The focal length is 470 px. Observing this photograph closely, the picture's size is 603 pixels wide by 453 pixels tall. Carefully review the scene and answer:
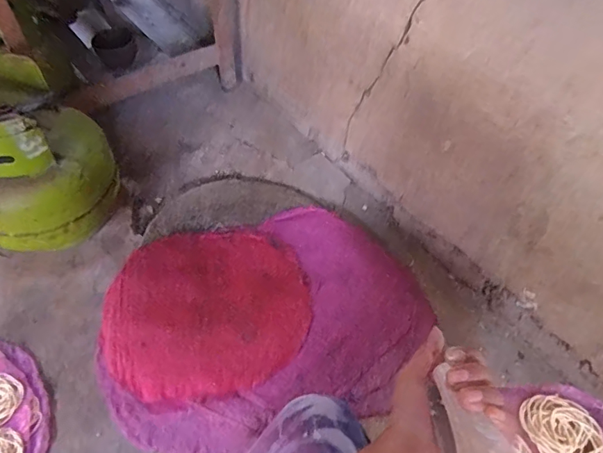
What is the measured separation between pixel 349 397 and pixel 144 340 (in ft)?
1.084

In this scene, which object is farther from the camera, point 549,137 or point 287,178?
point 287,178

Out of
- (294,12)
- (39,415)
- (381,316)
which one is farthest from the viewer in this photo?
(294,12)

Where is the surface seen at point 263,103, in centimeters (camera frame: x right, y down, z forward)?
(-9.3, -30.4, 116.9)

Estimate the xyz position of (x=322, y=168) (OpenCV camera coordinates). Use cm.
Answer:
(4.7, -12.7, 104.2)

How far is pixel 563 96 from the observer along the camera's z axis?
57.6 cm

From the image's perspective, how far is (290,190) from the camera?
0.998m

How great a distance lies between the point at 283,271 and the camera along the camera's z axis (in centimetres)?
85.6

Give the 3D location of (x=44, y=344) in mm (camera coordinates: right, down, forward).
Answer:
(-408, 188, 751)

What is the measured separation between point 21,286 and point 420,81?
74.2 cm

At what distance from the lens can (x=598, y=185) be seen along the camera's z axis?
58.6 centimetres

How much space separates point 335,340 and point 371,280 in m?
0.144

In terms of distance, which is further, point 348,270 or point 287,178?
point 287,178

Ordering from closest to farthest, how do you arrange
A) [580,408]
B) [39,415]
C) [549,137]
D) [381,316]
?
[580,408] → [549,137] → [39,415] → [381,316]

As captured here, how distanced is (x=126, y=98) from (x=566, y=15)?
86.7 centimetres

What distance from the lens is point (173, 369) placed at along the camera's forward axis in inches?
28.18

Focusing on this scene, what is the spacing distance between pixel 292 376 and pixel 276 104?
68.4 cm

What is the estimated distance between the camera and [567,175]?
0.613 m

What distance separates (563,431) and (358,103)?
2.069 ft

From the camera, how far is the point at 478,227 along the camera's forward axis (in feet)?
2.546

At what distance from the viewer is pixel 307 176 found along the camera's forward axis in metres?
1.046

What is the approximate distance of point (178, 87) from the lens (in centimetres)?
113.0

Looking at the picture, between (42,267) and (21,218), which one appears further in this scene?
(42,267)
